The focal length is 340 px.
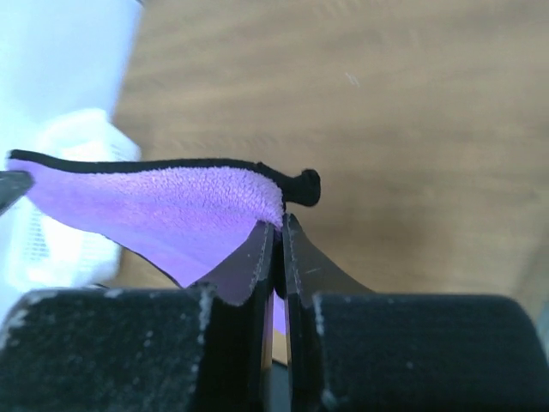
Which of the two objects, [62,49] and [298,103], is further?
[62,49]

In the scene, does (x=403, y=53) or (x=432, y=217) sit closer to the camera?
(x=432, y=217)

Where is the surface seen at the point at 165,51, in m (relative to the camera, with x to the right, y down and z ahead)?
(-0.291, -0.376, 0.817)

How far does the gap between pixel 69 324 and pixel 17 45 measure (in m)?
0.877

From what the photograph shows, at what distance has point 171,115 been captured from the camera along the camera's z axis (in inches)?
28.85

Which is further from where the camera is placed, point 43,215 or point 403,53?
point 43,215

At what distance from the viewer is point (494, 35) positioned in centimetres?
41.9

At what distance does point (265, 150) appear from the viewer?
1.845ft

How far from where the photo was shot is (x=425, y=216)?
1.313ft

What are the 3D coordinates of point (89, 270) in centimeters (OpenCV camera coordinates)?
(-36.5, 13.2, 61.0)

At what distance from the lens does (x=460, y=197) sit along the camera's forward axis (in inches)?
15.23

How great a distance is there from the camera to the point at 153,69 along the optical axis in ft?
2.707

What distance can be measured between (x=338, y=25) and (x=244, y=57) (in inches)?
7.84

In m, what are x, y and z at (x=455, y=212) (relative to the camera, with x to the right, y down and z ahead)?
(0.206, 0.013, 0.385)

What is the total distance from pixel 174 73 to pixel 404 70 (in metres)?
0.539

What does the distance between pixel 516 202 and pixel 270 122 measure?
1.251ft

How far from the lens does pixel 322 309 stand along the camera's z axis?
0.121 feet

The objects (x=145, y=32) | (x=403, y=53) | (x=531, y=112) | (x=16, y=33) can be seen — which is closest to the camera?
(x=531, y=112)

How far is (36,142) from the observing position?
2.282ft

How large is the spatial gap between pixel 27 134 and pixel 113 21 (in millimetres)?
360

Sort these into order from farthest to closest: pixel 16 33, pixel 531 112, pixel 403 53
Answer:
pixel 16 33 > pixel 403 53 > pixel 531 112

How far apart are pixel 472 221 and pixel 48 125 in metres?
0.836

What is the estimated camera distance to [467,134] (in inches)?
15.84
